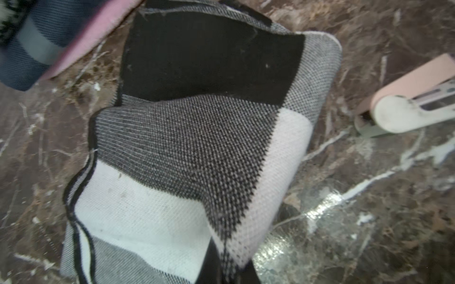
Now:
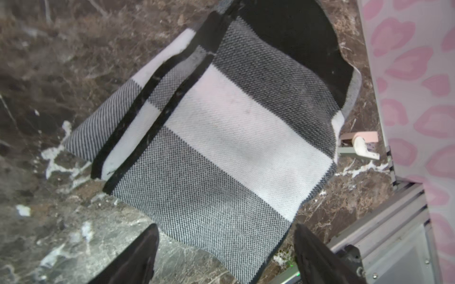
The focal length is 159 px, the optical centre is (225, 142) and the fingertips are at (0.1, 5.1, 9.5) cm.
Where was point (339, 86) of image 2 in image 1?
[282, 74]
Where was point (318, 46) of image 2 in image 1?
[216, 55]
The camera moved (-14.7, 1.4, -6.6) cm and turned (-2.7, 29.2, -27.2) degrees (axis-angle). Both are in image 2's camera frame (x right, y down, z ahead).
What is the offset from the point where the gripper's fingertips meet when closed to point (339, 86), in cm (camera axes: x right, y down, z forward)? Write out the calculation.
In image 1: (282, 74)
Lens distortion: small
Without the rotation = (282, 74) rotated by (2.7, -29.2, 27.2) degrees = (226, 85)
Parallax in x = 226 - 339 = -113 px
Pixels from centre = 226 - 225 = 1 px
Depth = (focal length · move right - pixels from centre · move ahead) / parallax = (159 · (-14.7) - 1 · (-6.6)) / (-113) = (-2337.3 - (-6.6)) / (-113) = -2330.7 / (-113) = 20.6 cm
Right of the camera ≈ 14.7 cm
Down from the camera ≈ -6.8 cm
Offset = (right, down, depth) - fingertips = (14.7, -6.8, 20.6) - (0.1, 5.1, 9.5) = (14.6, -11.9, 11.1) cm
Between the fingers? no
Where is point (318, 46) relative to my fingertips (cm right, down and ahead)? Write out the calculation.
In image 1: (216, 55)
Lens distortion: small
Without the rotation = (216, 55) rotated by (2.7, -29.2, 27.2) degrees = (179, 22)
Parallax in x = 179 - 318 = -139 px
Pixels from centre = 179 - 225 = -46 px
Depth = (focal length · move right - pixels from centre · move ahead) / parallax = (159 · (-14.7) - (-46) · (-6.6)) / (-139) = (-2337.3 - 303.6) / (-139) = -2640.9 / (-139) = 19.0 cm
Right of the camera ≈ 11.1 cm
Down from the camera ≈ -10.8 cm
Offset = (right, down, depth) - fingertips = (11.1, -10.8, 19.0) - (0.1, 5.1, 9.5) = (11.0, -15.9, 9.5) cm
Between the fingers? no
